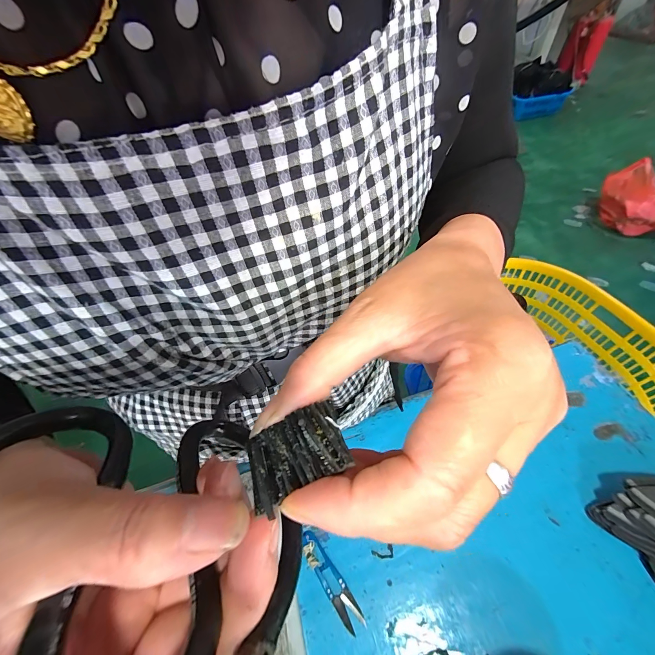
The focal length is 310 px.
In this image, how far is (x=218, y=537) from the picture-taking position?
0.079 metres

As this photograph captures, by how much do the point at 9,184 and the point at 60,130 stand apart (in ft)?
0.087

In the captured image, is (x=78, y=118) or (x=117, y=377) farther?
(x=117, y=377)

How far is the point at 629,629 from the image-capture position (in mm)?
328

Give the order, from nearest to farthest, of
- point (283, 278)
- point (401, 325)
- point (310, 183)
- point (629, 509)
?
point (401, 325) < point (310, 183) < point (283, 278) < point (629, 509)

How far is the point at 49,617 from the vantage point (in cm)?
7.4

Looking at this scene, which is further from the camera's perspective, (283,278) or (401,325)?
(283,278)

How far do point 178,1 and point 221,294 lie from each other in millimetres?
96

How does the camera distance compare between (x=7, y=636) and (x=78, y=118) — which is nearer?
(x=7, y=636)

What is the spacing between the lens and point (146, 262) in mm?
118

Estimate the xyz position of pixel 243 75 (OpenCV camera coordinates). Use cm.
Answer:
(-2.9, -8.7, 10.7)

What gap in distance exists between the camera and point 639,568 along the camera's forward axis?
1.165 feet

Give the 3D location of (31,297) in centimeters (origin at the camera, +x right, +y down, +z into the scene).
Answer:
(-12.0, -1.2, 12.5)

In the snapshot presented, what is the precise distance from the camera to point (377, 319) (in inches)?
4.21

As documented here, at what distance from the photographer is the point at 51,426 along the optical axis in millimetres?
115

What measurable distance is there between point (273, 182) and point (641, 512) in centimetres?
52.2

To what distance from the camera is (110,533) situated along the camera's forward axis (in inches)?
3.01

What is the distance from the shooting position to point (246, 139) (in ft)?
0.345

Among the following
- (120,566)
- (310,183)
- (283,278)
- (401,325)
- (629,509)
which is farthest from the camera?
(629,509)

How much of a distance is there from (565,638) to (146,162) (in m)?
0.542

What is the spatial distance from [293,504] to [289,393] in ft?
0.105

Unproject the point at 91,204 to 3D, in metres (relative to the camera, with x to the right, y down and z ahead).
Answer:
(-0.077, -0.040, 0.101)

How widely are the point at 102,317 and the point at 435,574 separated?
1.437 ft
